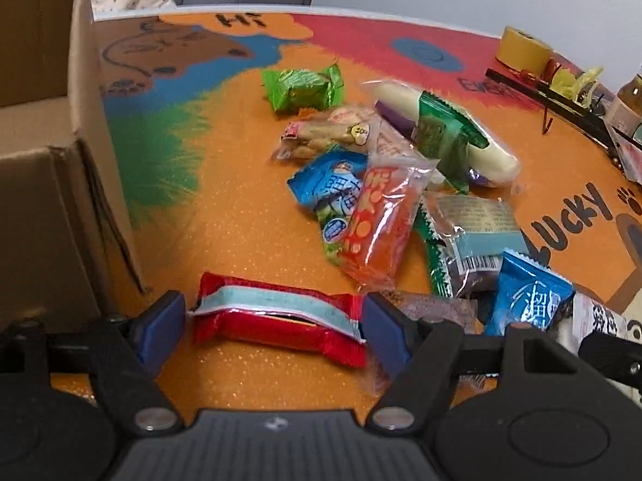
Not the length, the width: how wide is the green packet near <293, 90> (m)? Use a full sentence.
For the green packet near <293, 90>, the width is 0.027 meters.
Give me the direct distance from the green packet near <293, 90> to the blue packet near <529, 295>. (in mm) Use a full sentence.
The blue packet near <529, 295> lies at a distance from the green packet near <293, 90> of about 192 millimeters.
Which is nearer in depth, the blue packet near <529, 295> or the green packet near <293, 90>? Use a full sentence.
In this photo, of the blue packet near <529, 295> and the green packet near <293, 90>, the one closer to the camera is the blue packet.
